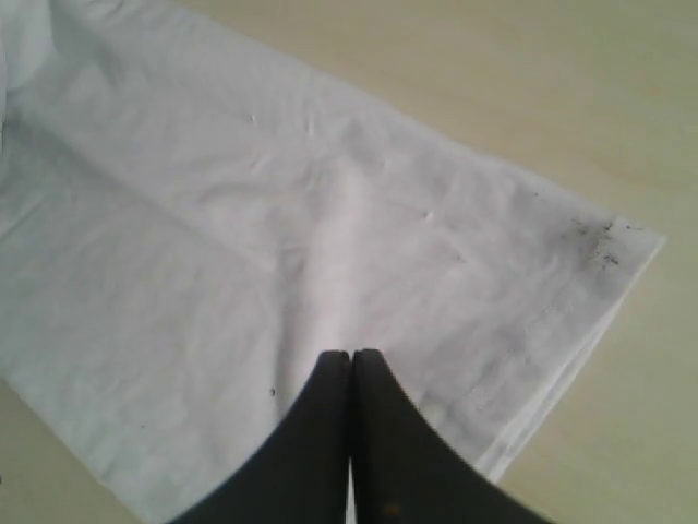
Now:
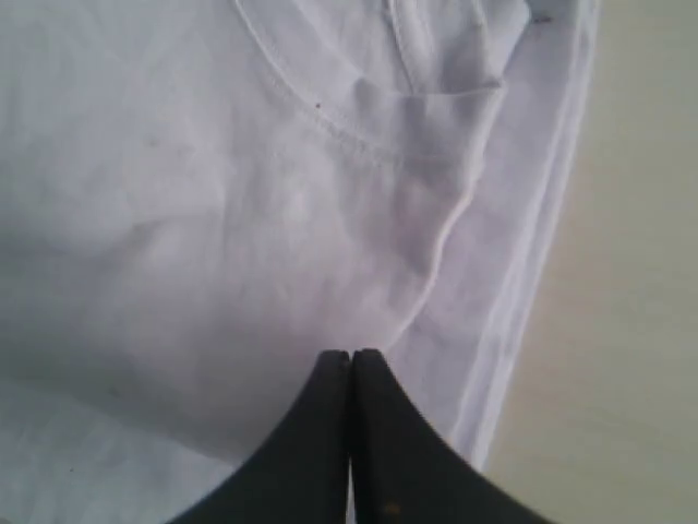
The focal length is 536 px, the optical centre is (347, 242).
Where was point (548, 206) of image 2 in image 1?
[570, 369]
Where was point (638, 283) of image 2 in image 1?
[612, 443]
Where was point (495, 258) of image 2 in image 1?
[523, 388]
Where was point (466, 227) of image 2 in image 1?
[510, 359]
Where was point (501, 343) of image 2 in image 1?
[507, 448]
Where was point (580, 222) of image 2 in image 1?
[588, 388]
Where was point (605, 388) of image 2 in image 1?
[568, 506]
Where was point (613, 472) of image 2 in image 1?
out of view
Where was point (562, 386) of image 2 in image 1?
[539, 494]
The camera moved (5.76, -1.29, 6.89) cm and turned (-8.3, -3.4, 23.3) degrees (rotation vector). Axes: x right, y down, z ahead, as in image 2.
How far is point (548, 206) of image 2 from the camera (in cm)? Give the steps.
In image 1: (570, 369)
Lens distortion: small
Without the rotation = (570, 369) rotated by (8.3, 3.4, -23.3) degrees = (622, 188)
Disparity in x = 622 − 548 = 74 px
Pixels from centre = 622 − 347 = 275 px
Depth = (focal length × move right − pixels from centre × move ahead) ÷ disparity = (536 × 5.76 − 275 × 6.89) ÷ 74 = (3087.36 − 1894.75) ÷ 74 = 1192.61 ÷ 74 = 16.1 cm
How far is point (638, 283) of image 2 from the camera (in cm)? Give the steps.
In image 1: (612, 443)
Lens distortion: small
Without the rotation = (612, 443) rotated by (8.3, 3.4, -23.3) degrees = (688, 240)
Disparity in x = 688 − 638 = 50 px
Pixels from centre = 688 − 347 = 341 px
Depth = (focal length × move right − pixels from centre × move ahead) ÷ disparity = (536 × 5.76 − 341 × 6.89) ÷ 50 = (3087.36 − 2349.49) ÷ 50 = 737.87 ÷ 50 = 14.8 cm
